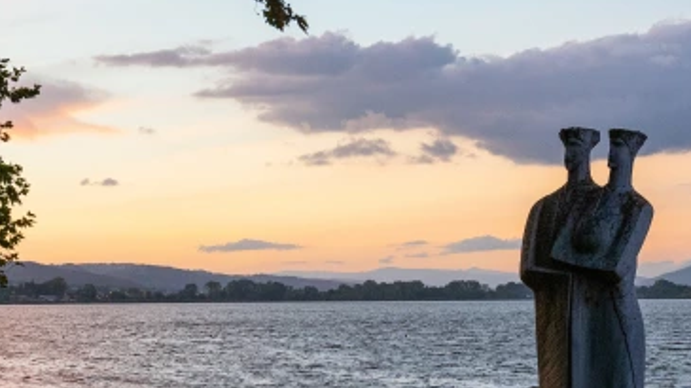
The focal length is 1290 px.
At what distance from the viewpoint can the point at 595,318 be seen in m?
10.7

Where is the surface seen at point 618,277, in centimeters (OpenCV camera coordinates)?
(224, 69, 1057)

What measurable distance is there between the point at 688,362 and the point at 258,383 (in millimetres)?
30184

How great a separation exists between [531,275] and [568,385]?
3.18ft

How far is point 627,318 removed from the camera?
10.7m

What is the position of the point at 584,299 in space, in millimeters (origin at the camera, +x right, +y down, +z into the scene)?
(1982, 882, 10667)

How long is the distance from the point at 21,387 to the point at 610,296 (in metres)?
55.9

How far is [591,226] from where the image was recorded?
34.6ft

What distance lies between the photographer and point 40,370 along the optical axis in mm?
77892

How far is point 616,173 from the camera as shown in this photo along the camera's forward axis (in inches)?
425

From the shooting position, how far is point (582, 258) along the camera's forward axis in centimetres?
1054

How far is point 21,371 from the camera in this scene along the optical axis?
250 ft

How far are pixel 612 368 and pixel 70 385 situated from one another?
2175 inches

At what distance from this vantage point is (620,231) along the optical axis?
1058cm

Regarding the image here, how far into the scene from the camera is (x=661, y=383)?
60788mm

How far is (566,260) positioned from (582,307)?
44 centimetres

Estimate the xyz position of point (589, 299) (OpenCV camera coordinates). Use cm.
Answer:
(203, 88, 1067)
